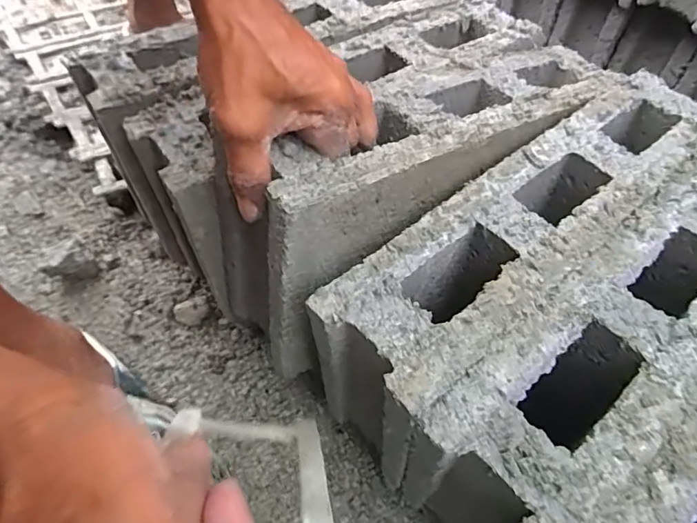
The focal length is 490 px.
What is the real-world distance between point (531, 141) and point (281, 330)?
0.243 metres

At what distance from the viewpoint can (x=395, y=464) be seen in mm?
348

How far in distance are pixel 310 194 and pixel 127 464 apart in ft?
0.518

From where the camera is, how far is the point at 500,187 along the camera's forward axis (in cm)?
34.4

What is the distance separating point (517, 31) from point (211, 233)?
0.362 m

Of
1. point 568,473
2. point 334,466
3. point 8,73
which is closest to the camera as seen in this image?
point 568,473

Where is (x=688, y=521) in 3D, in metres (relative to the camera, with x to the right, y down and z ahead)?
(0.165, 0.126, 0.221)

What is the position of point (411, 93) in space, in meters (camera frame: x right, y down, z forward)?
(0.049, -0.130, 0.372)

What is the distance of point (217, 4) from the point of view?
0.819 feet

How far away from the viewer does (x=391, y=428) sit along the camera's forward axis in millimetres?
297

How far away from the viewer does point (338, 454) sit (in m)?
0.478

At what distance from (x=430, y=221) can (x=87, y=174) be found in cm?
56.7

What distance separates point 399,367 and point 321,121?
145 mm

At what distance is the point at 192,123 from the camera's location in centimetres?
37.9

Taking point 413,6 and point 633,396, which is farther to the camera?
point 413,6

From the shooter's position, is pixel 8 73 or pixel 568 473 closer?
pixel 568 473

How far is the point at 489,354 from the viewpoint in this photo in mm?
269

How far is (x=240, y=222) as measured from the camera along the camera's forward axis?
1.155ft

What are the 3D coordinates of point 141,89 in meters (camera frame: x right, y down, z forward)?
(-0.162, -0.136, 0.399)

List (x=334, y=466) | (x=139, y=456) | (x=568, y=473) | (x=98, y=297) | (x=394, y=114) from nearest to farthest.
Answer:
(x=139, y=456) < (x=568, y=473) < (x=394, y=114) < (x=334, y=466) < (x=98, y=297)

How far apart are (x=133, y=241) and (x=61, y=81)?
0.992 ft

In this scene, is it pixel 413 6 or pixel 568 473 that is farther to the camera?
pixel 413 6

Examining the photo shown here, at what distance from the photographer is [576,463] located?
0.234 m
